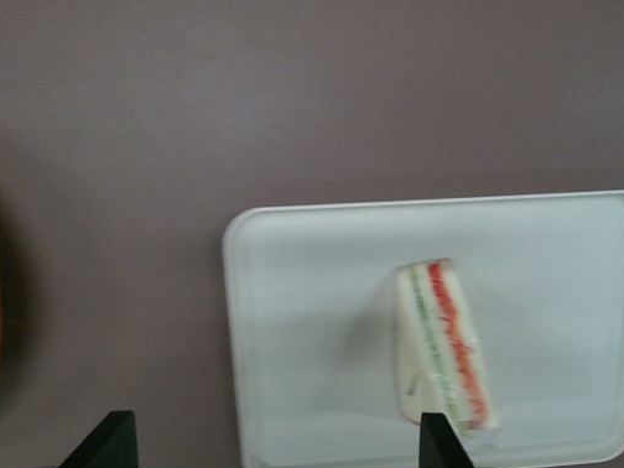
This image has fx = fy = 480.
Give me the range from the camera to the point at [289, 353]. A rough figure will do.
43 cm

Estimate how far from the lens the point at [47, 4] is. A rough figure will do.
38 cm

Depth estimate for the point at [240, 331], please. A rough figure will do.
42 cm

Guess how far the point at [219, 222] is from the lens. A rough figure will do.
41 cm

